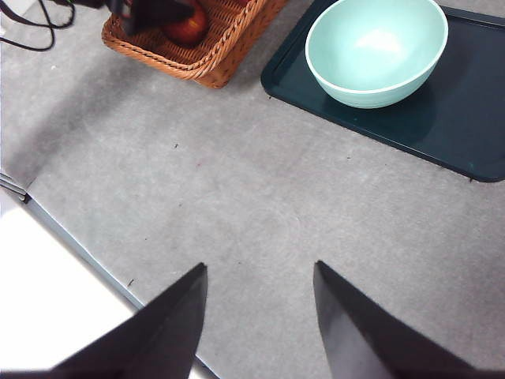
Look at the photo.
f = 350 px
Lateral offset direction of the teal bowl seen at x=376, y=49 relative to the TCP: left or right? Answer in a sentence.

The answer is right.

Ignoring left-right and up-down, how far ahead of the fingers along the tool axis is the teal bowl seen at x=376, y=49 (centimetres)? Tell me briefly.

Estimated 29.0 centimetres.

vertical gripper-frame offset to the teal bowl seen at x=376, y=49 (centimetres)? Tell me briefly.

Should be 7.2 centimetres up.

